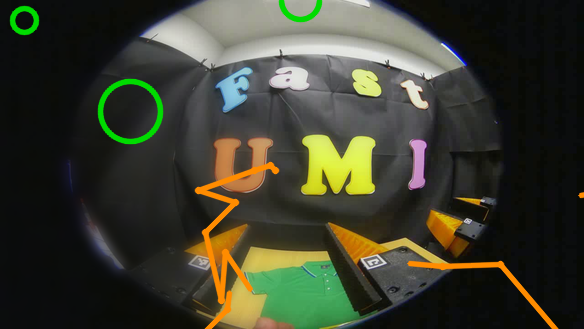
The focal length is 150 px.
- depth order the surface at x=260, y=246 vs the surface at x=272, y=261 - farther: the surface at x=260, y=246
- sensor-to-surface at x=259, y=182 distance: 24.7 inches
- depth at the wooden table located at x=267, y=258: 19.9 inches
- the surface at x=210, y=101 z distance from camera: 26.2 inches
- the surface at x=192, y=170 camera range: 24.4 inches
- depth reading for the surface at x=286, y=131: 25.0 inches
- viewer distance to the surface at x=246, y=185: 24.8 inches
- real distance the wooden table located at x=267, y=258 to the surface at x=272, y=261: 1.3 inches
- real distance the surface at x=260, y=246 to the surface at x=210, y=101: 36.3 inches
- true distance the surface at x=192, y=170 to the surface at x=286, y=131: 20.4 inches
